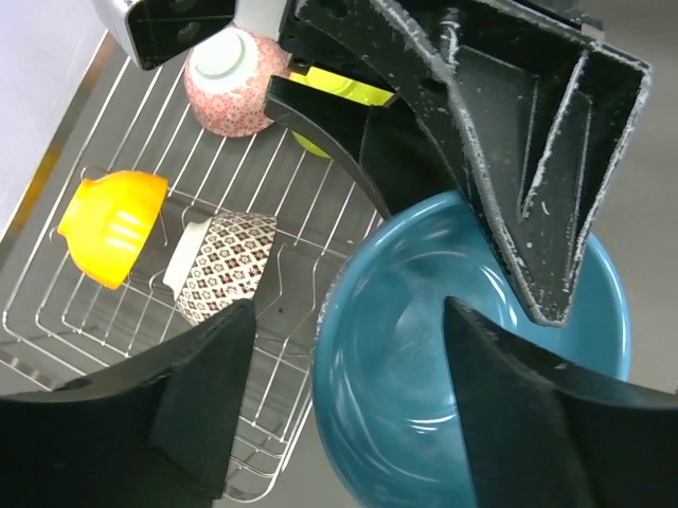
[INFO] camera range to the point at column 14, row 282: 0.479 meters
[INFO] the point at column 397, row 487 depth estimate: 0.145 meters
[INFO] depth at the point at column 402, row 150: 0.172 meters
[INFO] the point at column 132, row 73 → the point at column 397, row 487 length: 0.538 meters
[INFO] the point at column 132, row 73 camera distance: 0.496 meters
